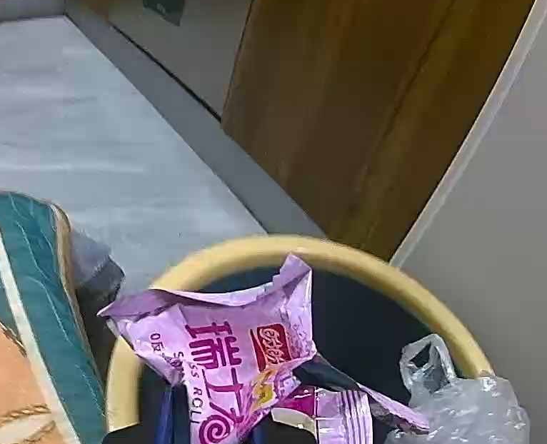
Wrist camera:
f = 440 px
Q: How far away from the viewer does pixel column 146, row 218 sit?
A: I'd say 26.4 inches.
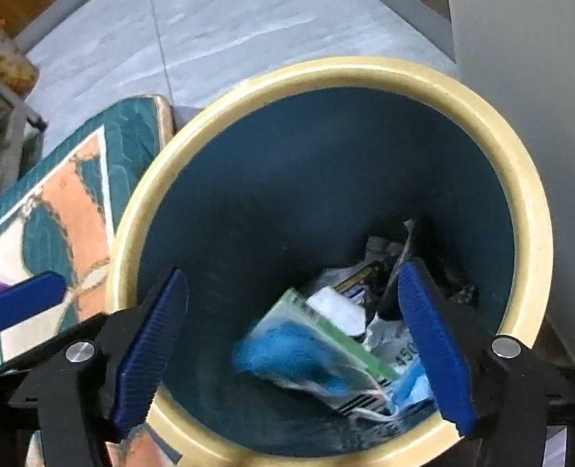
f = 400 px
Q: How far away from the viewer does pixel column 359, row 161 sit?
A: I'd say 12.0 inches.
